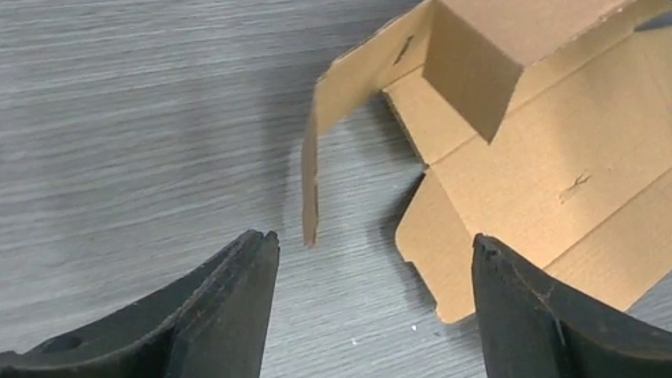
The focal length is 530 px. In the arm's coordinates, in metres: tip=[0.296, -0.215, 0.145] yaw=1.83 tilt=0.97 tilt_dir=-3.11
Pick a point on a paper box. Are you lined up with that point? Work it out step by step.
Paper box: pixel (553, 118)
Going straight down, the gripper lands at: (296, 233)
Offset right in the image ≈ 0.155 m
Offset up in the image ≈ 0.066 m
Image right, in the arm's axes = (cos(yaw), sin(yaw)) = (cos(1.83), sin(1.83)) = (-0.256, 0.967)
Image up, in the arm's axes = (-sin(yaw), cos(yaw)) = (-0.967, -0.256)
Move = offset right · image right + offset up · image up = 0.155 · (-0.256, 0.967) + 0.066 · (-0.967, -0.256) = (-0.104, 0.133) m
New position = tip + move = (0.296, -0.215) + (-0.104, 0.133) = (0.192, -0.082) m
Distance to move = √((-0.104)² + 0.133²) = 0.169 m
Lined up (within 0.02 m)? 0.169 ≥ 0.02, so no
